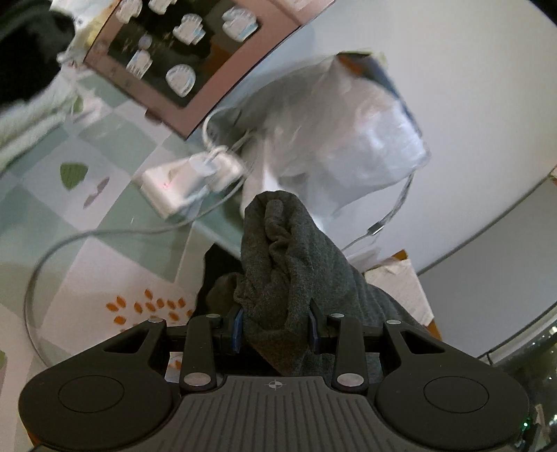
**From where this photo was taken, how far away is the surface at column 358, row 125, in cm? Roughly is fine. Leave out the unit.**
28

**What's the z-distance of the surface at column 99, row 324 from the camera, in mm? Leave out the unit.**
160

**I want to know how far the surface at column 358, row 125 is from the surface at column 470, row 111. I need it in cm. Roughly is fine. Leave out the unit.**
63

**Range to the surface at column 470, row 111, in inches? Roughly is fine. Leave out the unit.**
22

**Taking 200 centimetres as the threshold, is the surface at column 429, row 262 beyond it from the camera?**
Nope

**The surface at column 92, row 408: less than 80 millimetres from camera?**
Yep

